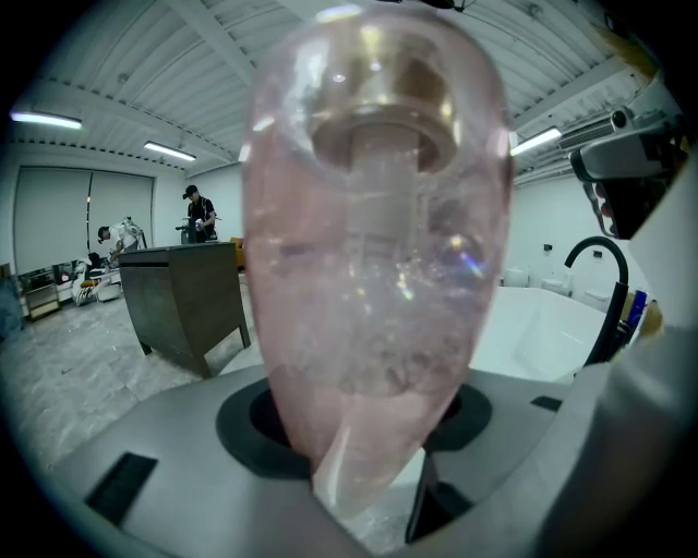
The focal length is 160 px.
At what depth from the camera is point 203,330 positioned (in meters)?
0.65

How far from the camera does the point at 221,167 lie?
9.735 feet

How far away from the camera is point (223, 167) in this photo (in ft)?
9.74

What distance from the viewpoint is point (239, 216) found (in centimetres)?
326.0

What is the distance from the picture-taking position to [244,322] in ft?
3.30

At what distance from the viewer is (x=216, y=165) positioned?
2.86 m

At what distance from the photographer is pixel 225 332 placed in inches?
31.79

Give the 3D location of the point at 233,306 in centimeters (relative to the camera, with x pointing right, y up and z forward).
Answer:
(-73.6, -18.9, 89.7)

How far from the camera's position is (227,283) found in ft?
2.73

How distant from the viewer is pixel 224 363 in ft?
2.71

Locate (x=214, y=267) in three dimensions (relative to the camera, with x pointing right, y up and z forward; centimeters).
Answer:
(-72.1, 4.9, 72.0)
